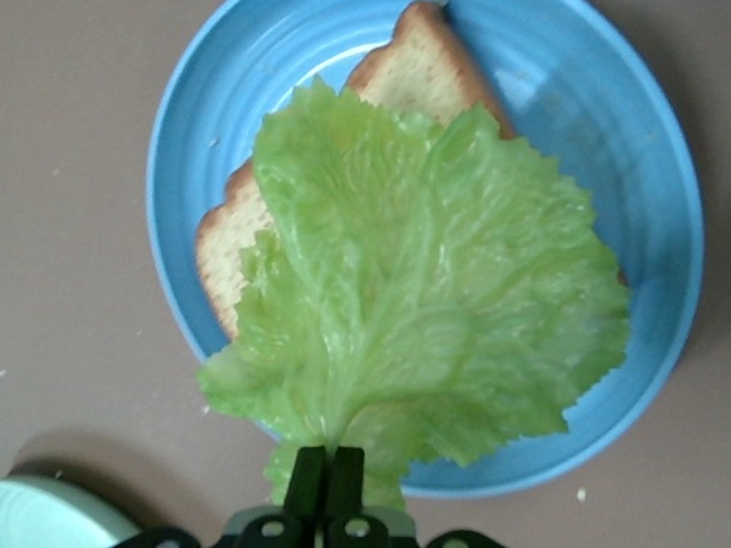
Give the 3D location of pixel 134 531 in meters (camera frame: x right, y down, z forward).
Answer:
(-0.136, 0.152, 0.356)

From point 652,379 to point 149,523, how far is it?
11.78 inches

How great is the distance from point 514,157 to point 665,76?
0.200 feet

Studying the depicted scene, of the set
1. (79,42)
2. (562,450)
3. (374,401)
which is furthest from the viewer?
(79,42)

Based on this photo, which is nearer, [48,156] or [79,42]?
[79,42]

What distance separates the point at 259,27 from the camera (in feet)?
0.671

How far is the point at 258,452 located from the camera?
30.2cm

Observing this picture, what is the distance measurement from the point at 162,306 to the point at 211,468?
93 millimetres

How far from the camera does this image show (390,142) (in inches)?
6.50

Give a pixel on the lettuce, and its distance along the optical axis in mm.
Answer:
(416, 280), 160 mm

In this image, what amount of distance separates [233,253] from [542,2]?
14.0cm

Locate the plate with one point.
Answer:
(602, 92)

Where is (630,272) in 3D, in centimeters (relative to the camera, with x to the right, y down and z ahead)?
(8.5, -0.1, 19.0)

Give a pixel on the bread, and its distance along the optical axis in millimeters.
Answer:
[422,70], 183 millimeters

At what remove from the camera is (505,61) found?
189mm

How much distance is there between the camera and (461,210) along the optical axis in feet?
0.529

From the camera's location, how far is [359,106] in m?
0.168

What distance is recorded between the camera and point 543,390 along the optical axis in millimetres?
164

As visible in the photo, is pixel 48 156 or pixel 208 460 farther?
pixel 208 460

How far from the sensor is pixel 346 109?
0.550 feet
